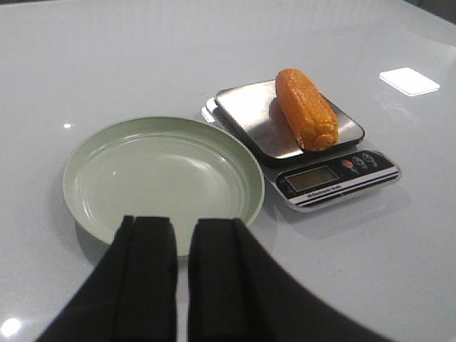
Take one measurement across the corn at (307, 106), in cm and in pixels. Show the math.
Real size ≈ 4.4 cm
Opposite edges: (287, 118), (324, 98)
Size in the image = √((324 - 287)² + (118 - 98)²) = 42 px
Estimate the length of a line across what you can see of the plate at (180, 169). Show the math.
Real size ≈ 19.3 cm
Opposite edges: (66, 166), (262, 201)
Size in the image = √((262 - 66)² + (201 - 166)²) = 199 px
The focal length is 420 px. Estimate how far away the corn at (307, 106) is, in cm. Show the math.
Depth = focal length × real size / size in the image = 420 × 4.4 / 42 = 44.0 cm
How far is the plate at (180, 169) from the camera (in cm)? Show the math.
Depth = focal length × real size / size in the image = 420 × 19.3 / 199 = 40.7 cm
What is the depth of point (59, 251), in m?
0.370
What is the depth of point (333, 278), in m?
0.367
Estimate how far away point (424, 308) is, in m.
0.350
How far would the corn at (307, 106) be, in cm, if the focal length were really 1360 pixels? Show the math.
Depth = focal length × real size / size in the image = 1360 × 4.4 / 42 = 142.5 cm
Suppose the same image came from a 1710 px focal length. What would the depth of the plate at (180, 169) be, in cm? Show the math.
Depth = focal length × real size / size in the image = 1710 × 19.3 / 199 = 165.8 cm
